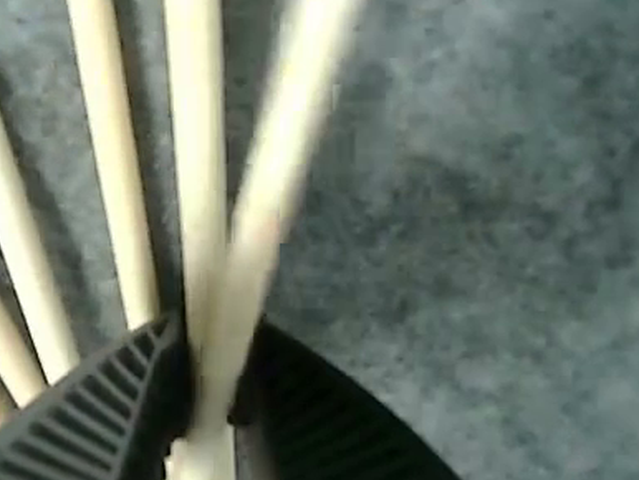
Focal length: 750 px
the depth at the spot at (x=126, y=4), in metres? Approx. 0.098 m.
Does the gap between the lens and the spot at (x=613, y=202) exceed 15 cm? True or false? False.
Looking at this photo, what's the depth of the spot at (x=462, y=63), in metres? Approx. 0.105 m.
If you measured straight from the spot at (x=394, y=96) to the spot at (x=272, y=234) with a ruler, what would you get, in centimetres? Approx. 2.7 cm.
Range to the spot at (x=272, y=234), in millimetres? Approx. 112 mm.
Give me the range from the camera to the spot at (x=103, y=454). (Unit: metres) Approx. 0.090 m.
